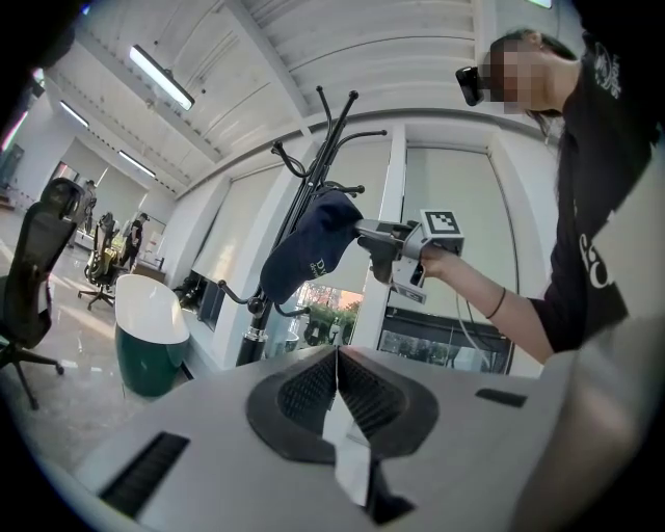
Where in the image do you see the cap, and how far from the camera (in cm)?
[310, 247], 28 centimeters
